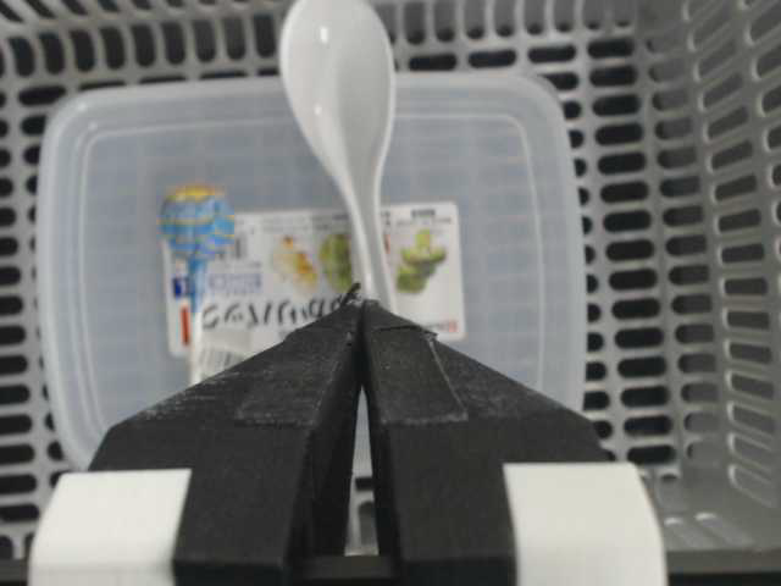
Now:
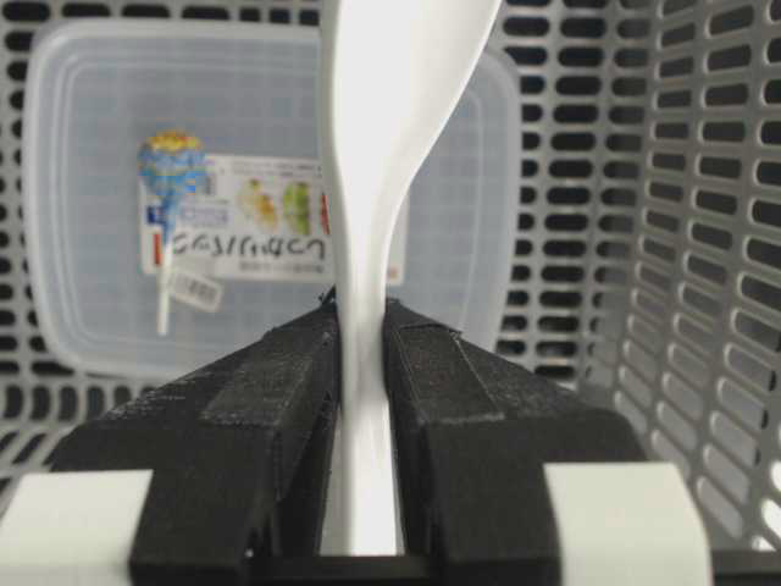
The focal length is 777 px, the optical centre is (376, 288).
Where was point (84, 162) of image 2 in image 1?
[104, 239]
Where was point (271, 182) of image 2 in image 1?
[306, 237]
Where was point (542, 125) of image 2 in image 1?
[589, 176]
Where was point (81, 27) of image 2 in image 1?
[97, 97]
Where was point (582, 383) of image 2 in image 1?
[686, 466]
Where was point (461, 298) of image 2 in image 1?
[535, 346]
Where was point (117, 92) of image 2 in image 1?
[137, 161]
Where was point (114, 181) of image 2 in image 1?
[135, 256]
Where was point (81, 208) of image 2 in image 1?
[100, 289]
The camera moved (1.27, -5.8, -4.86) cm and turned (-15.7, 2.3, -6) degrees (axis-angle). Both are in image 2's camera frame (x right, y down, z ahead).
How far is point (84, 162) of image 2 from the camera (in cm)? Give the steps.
In image 1: (104, 239)
Lens distortion: small
With the camera's turn undone = (104, 239) rotated by (15.7, -2.3, 6) degrees = (69, -20)
Shift in y = -20 - 162 = -182 px
Pixels from centre = -20 - 288 = -308 px
Depth = (focal length * move down - pixels from centre * move ahead) / shift = (777 * (-5.8) - (-308) * (-4.86)) / (-182) = (-4506.6 - 1496.88) / (-182) = -6003.48 / (-182) = 33.0 cm
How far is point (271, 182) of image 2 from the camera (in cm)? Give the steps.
In image 1: (306, 237)
Lens distortion: small
With the camera's turn undone = (306, 237) rotated by (15.7, -2.3, 6) degrees = (287, 4)
Shift in y = 4 - 182 = -178 px
Pixels from centre = 4 - 288 = -284 px
Depth = (focal length * move down - pixels from centre * move ahead) / shift = (777 * (-5.8) - (-284) * (-4.86)) / (-178) = (-4506.6 - 1380.24) / (-178) = -5886.84 / (-178) = 33.1 cm
